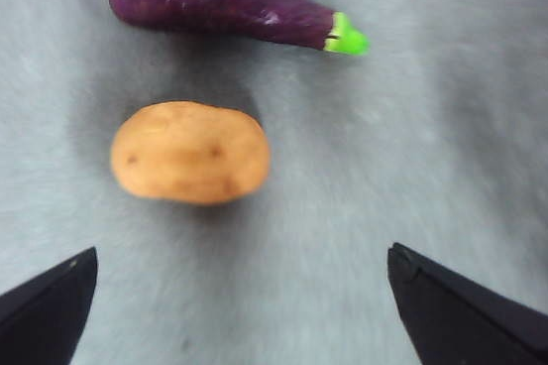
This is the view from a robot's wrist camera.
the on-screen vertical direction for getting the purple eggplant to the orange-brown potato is down
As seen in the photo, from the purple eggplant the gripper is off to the right.
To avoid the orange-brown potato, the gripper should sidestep right.
